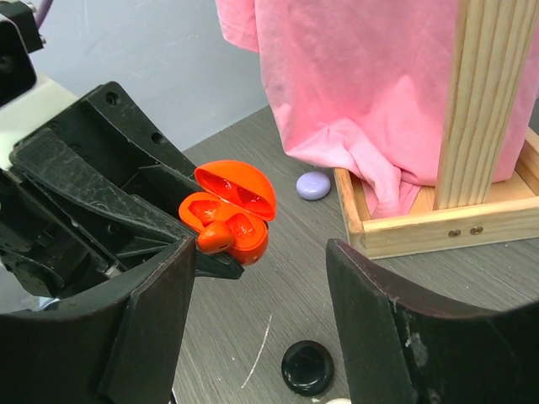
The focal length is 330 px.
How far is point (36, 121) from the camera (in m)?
0.17
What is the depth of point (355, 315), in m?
0.10
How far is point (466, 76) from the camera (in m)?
0.24
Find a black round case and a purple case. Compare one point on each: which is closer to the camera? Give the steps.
Black round case: at (307, 369), depth ~ 29.7 cm
Purple case: at (313, 185), depth ~ 46.4 cm
Depths: 29.7 < 46.4
Closer to the camera: black round case
